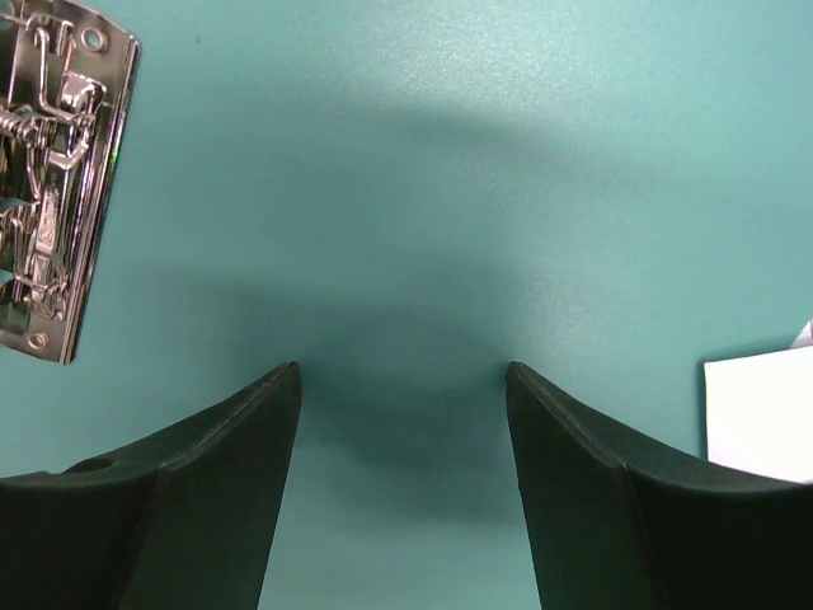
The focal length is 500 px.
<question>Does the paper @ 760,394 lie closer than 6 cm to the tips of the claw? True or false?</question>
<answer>false</answer>
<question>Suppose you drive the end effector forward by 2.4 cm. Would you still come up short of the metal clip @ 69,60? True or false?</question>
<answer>true</answer>
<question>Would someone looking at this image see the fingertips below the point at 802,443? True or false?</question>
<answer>false</answer>
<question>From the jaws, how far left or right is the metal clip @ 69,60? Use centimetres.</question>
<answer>left: 8.2</answer>
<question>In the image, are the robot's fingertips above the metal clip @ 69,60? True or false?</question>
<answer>false</answer>
